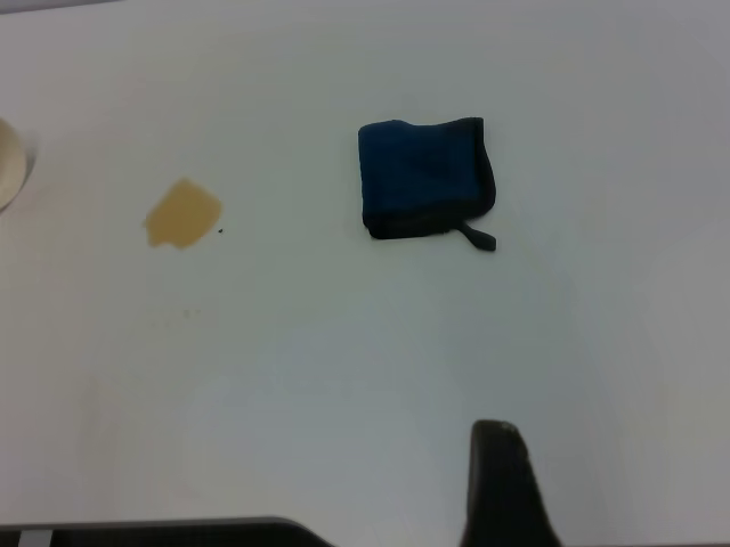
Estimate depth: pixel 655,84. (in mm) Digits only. 619
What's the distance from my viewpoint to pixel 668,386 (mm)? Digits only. 475
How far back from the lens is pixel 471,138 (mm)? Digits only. 601
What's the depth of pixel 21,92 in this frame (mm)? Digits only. 714
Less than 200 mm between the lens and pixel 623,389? No.
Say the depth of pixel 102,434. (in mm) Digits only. 506
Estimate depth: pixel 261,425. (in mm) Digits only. 495
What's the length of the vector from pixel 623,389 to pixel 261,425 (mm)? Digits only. 252
